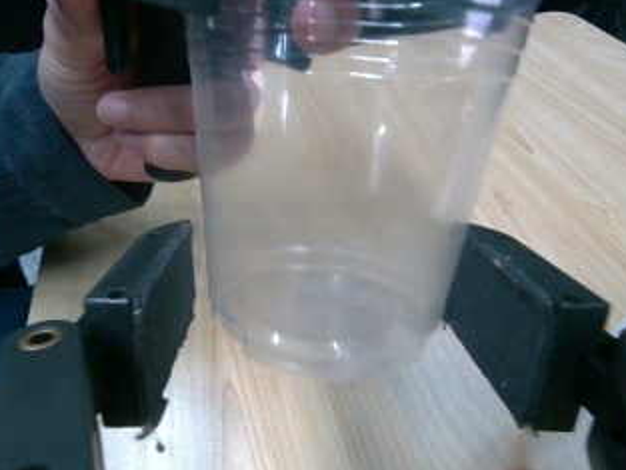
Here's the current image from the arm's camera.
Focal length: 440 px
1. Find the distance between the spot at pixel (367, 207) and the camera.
approx. 7.0 cm
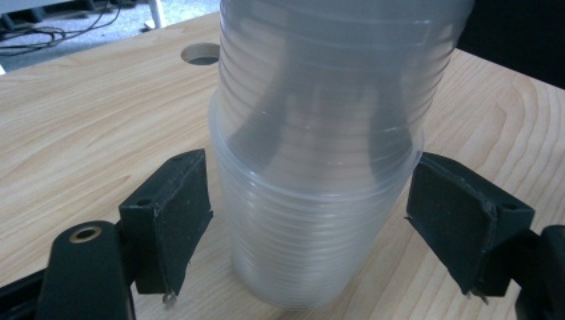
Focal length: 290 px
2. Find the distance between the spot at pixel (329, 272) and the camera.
approx. 11.7 cm
